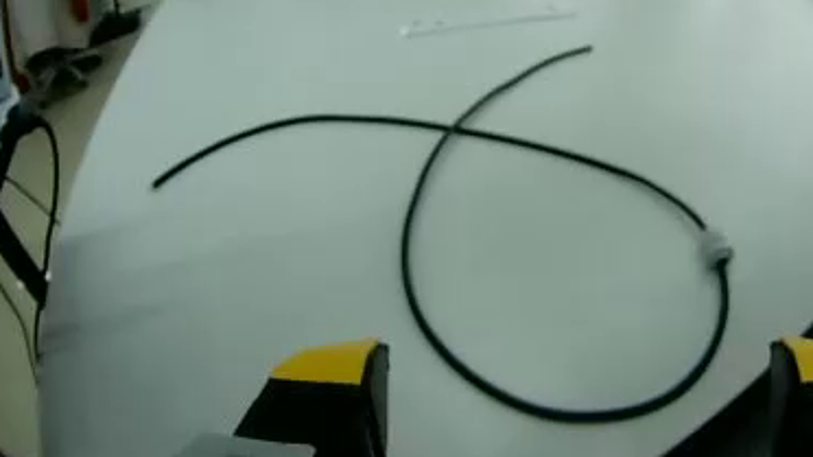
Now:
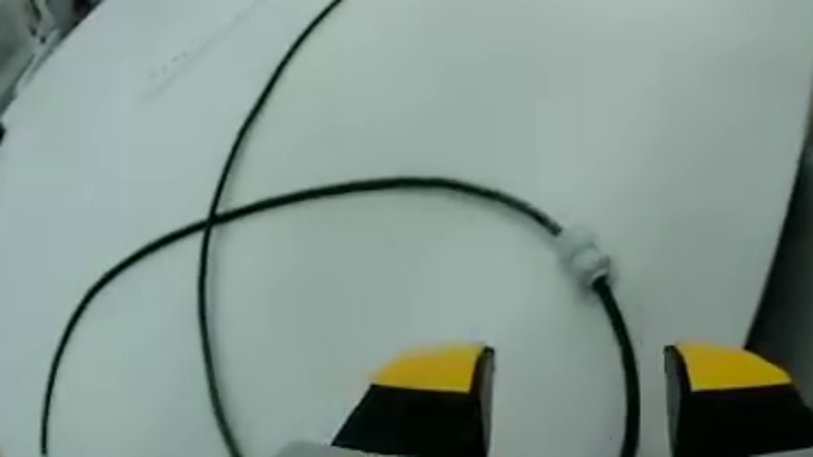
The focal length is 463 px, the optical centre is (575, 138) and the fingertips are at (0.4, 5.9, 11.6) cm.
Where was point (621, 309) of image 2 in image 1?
[729, 284]
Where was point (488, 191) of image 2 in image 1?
[666, 193]
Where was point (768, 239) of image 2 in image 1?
out of view
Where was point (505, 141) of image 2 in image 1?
[687, 173]
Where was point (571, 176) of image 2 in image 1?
[722, 209]
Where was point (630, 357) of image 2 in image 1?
[725, 312]
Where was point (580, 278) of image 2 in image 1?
[709, 257]
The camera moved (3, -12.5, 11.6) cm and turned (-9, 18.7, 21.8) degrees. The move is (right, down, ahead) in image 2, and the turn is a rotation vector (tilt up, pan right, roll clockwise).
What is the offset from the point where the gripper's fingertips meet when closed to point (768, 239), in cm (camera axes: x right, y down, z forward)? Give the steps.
Same point in image 1: out of view, so can't triangulate
Estimated depth ≈ 25.1 cm
Right of the camera ≈ 11.3 cm
Down from the camera ≈ 5.9 cm
Offset = (right, down, depth) - fingertips = (11.3, 5.9, 25.1) - (0.4, 5.9, 11.6) = (10.9, 0.0, 13.5) cm
Between the fingers? no
